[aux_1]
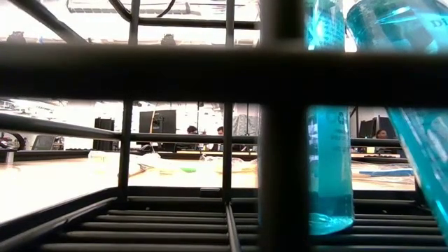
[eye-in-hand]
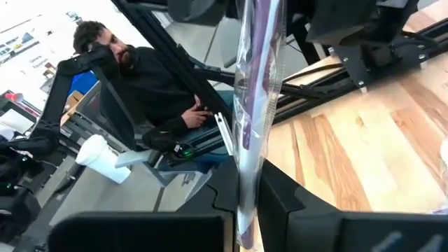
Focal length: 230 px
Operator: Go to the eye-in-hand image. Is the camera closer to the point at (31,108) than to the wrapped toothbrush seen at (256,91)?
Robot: Nope.
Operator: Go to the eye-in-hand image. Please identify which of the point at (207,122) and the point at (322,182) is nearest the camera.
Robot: The point at (322,182) is closer.
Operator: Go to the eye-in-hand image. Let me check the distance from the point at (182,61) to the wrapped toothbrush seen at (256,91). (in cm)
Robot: Looks like 43.8 cm.
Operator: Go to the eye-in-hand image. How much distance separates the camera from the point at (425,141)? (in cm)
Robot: Around 35.1 cm.
